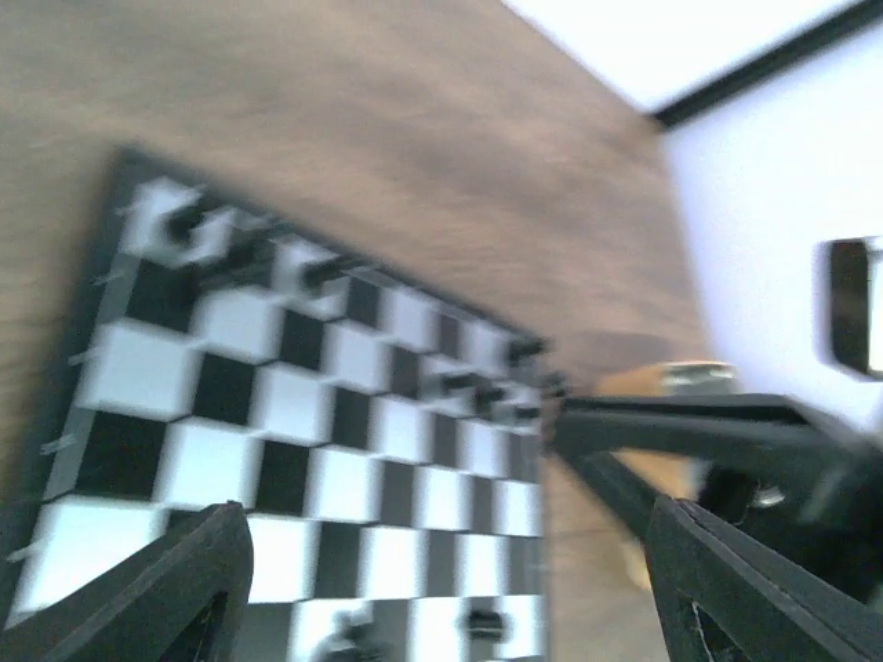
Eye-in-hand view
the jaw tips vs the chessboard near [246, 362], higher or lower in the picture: lower
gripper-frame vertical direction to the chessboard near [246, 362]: down
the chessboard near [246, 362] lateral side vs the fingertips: left
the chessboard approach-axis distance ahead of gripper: 13.5 cm
